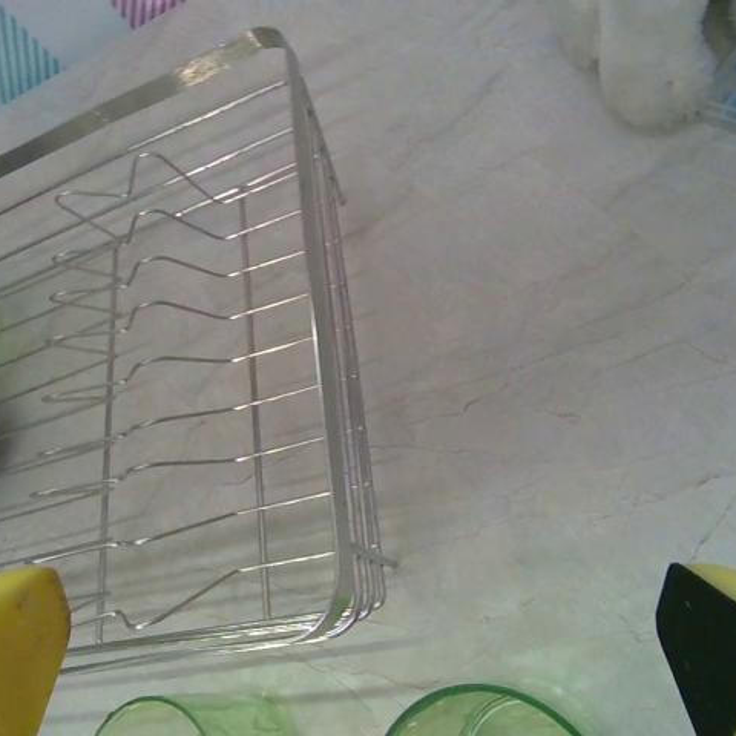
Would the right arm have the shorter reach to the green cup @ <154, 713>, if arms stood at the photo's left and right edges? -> no
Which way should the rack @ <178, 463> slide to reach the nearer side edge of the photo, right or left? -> left
